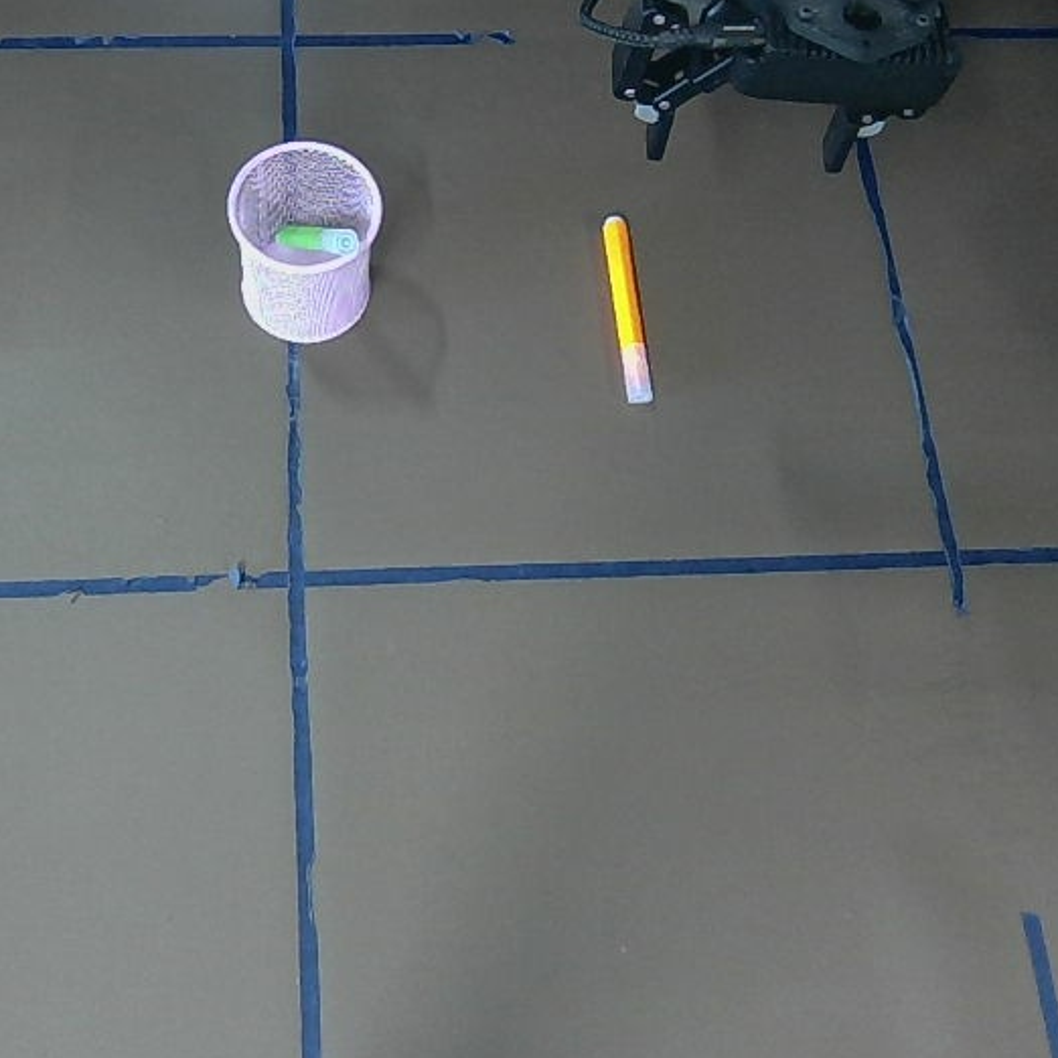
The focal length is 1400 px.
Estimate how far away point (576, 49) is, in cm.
100.7
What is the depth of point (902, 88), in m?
0.547
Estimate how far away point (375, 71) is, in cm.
98.8
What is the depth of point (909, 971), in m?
0.758
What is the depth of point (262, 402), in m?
0.881
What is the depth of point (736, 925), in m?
0.763
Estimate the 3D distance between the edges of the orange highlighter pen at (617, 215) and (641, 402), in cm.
13.2
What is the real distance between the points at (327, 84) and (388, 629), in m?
0.395
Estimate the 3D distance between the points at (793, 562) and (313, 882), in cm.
34.4
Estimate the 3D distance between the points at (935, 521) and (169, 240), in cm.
52.3
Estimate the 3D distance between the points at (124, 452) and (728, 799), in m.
0.411
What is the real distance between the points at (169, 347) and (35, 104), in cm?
21.2
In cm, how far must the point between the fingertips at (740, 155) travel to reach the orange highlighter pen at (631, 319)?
20.2
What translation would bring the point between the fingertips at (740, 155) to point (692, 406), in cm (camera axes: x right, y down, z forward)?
0.9, 13.0, 16.2
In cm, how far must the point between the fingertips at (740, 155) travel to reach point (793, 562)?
26.6
